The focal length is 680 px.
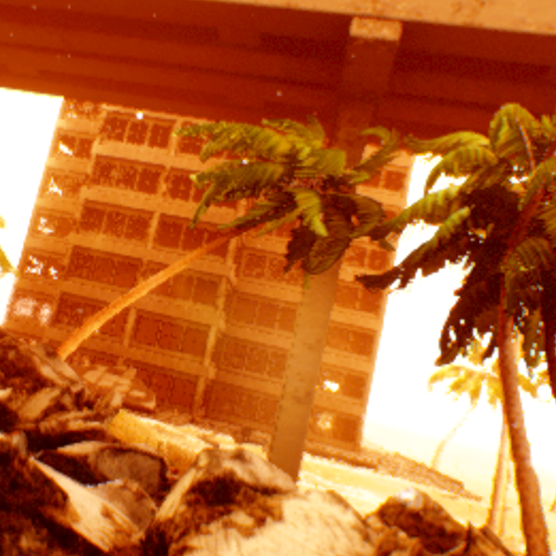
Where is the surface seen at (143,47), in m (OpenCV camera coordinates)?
(-5.94, -10.09, 29.01)

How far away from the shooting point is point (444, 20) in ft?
80.3

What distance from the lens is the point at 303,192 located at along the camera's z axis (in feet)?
61.3

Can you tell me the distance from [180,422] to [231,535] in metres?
30.5

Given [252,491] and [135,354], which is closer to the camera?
[252,491]

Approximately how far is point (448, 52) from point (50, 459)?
72.8 feet

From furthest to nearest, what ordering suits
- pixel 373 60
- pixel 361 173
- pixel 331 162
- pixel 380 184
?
1. pixel 380 184
2. pixel 373 60
3. pixel 361 173
4. pixel 331 162

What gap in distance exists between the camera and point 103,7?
85.4 ft

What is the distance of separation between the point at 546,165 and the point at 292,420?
13.3 meters

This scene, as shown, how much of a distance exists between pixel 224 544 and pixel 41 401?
6.14 metres

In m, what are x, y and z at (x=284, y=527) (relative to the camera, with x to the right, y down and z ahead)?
(0.00, 2.06, 5.87)

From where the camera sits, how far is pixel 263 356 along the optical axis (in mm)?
54613

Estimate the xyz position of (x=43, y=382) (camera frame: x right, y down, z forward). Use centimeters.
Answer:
(-463, 206, 1281)

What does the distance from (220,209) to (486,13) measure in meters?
20.2

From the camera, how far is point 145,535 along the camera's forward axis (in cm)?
612

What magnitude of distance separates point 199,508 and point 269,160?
1356cm

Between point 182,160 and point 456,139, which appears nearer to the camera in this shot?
point 456,139

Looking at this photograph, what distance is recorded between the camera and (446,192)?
1975 cm

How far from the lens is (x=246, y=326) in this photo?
148 feet

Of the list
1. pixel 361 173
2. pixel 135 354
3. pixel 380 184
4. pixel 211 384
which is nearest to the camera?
pixel 361 173

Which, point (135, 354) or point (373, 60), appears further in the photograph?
point (135, 354)

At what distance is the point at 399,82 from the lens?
28965mm

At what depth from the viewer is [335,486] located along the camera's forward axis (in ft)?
102
